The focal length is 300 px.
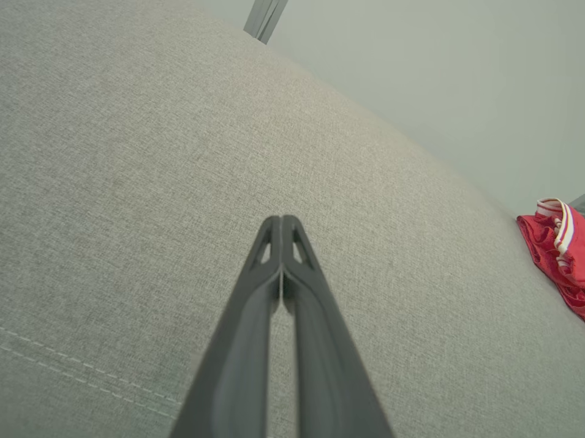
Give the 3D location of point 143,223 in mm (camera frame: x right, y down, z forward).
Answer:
(-86, 3, 168)

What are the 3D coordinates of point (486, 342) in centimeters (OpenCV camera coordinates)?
(15.9, 10.2, 25.8)

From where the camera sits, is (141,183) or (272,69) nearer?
(141,183)

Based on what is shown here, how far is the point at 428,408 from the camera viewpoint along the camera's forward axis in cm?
20.9

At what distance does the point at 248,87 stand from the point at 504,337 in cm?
32.4

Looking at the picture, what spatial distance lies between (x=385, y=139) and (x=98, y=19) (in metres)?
0.332

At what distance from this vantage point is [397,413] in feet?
0.650

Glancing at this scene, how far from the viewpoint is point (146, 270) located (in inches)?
6.29

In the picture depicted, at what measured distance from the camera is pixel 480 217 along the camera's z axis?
0.396 m

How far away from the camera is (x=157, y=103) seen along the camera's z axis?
213mm

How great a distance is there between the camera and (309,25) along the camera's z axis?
666 mm

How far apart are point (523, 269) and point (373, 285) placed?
0.849 ft

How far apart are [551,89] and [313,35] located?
1.725 feet

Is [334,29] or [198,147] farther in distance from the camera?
[334,29]

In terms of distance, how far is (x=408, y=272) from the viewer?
251 millimetres

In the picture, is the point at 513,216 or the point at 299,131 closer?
the point at 299,131

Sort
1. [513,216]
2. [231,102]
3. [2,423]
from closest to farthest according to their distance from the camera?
[2,423] < [231,102] < [513,216]

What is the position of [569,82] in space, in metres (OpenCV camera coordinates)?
(0.582, -0.287, 0.636)

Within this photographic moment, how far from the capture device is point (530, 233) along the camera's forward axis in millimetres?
453

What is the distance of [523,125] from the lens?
2.349ft

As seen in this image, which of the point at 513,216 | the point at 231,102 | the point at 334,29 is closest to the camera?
the point at 231,102

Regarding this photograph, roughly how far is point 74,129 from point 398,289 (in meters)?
0.248

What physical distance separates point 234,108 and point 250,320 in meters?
0.225
